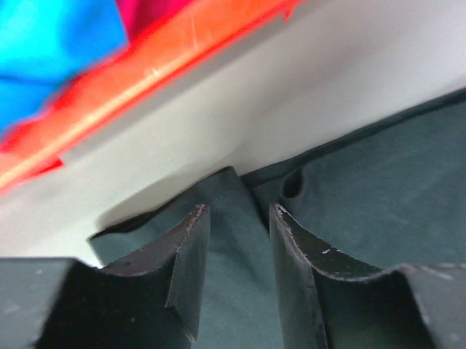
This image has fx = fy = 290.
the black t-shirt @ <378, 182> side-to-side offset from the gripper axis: 80 mm to the right.
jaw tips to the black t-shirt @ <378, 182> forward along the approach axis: 21 mm.
